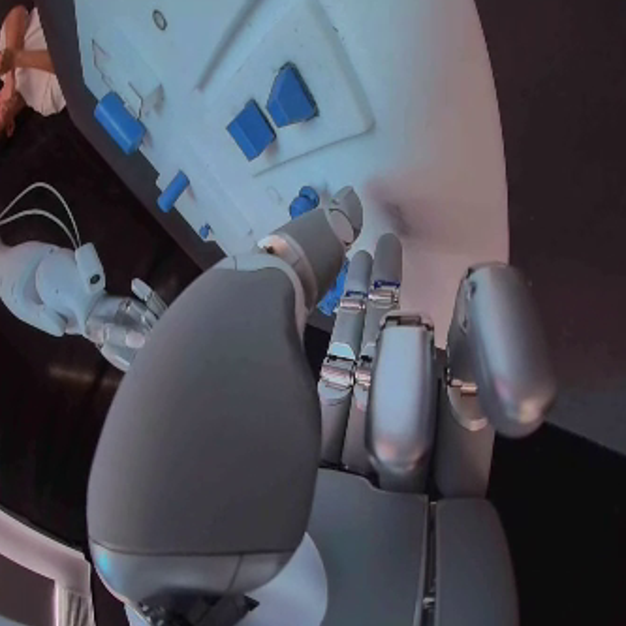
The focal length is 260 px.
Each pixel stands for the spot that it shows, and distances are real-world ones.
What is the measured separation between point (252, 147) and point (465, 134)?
10.3 cm

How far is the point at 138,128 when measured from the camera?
0.681ft

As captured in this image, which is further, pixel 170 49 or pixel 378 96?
pixel 170 49

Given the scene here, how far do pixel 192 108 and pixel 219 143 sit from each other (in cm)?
3.2

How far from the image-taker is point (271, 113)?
98 millimetres

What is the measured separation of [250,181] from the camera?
19.5 centimetres

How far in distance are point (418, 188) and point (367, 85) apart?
46 mm

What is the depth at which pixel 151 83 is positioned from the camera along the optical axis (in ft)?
0.48

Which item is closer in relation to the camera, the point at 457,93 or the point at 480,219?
the point at 457,93

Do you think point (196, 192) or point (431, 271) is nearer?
point (431, 271)

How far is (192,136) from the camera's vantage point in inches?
7.42

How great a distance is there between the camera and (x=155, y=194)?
404 mm

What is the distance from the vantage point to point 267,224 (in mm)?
234

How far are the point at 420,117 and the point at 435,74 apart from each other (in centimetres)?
1.7

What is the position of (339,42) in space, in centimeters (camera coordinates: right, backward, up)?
(1.3, -8.2, 8.8)

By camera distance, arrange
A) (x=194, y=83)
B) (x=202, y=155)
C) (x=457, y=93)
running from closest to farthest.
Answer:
(x=457, y=93), (x=194, y=83), (x=202, y=155)

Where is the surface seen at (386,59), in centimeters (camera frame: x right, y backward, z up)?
(3.0, -7.9, 7.9)

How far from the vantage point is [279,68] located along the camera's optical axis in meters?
0.10

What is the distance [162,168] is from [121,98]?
0.301ft

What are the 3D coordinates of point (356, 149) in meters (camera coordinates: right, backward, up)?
(0.023, -0.119, 0.066)

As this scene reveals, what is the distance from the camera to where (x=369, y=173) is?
0.13 metres

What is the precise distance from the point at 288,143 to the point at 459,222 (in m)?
0.10

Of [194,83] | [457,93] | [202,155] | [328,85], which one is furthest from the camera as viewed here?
[202,155]
